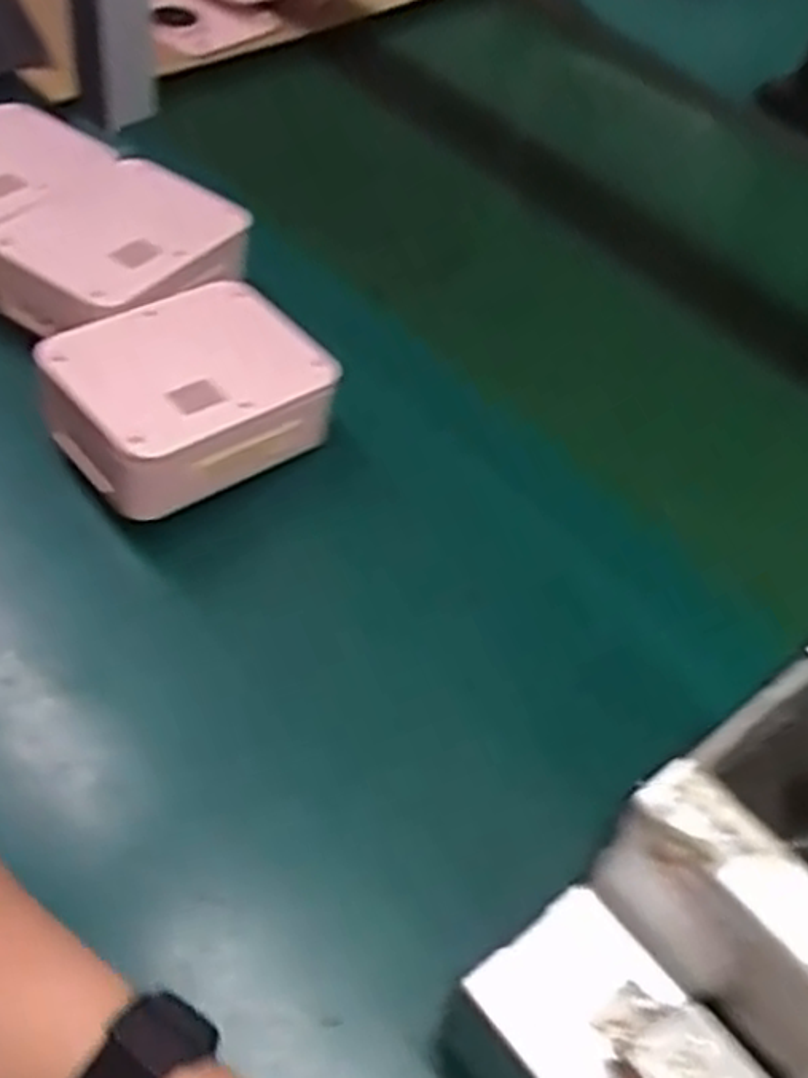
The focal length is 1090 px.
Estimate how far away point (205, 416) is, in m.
0.537
